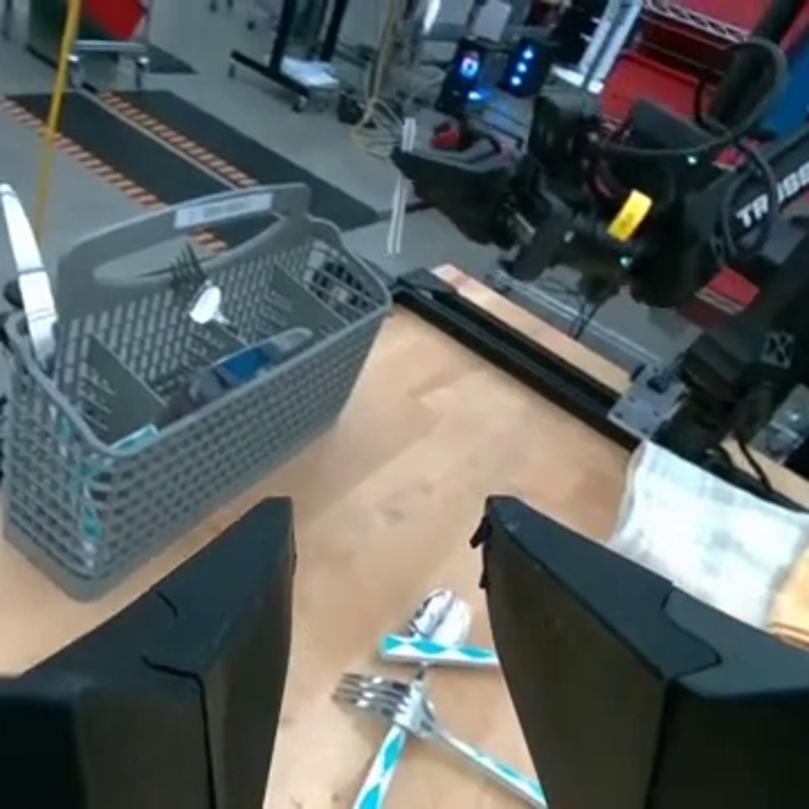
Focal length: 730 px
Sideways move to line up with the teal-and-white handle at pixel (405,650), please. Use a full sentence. Lining my fingers up with the teal-and-white handle at pixel (405,650) takes a sideways move of 1.8 inches right.
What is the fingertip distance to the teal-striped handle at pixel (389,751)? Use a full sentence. The Euclidean distance from the gripper fingertips to the teal-striped handle at pixel (389,751) is 14.3 inches.
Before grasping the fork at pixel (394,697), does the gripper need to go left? No.
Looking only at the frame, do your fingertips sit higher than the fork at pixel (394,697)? Yes.
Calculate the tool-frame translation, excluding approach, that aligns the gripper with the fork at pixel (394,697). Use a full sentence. To center the fork at pixel (394,697) on the tool axis, the gripper moves 1.4 inches right and 10.6 inches down.
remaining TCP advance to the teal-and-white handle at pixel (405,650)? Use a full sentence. Along the gripper's pointing direction, the teal-and-white handle at pixel (405,650) lies ahead of the fingertips by 11.9 inches.
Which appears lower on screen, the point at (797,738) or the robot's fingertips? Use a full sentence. The point at (797,738) is lower in the image.
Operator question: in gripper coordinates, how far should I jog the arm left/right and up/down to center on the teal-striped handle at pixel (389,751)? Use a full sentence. In the gripper's frame, pointing the fingers straight at the teal-striped handle at pixel (389,751) calls for a shift of 1.2 inches right and 10.9 inches down.
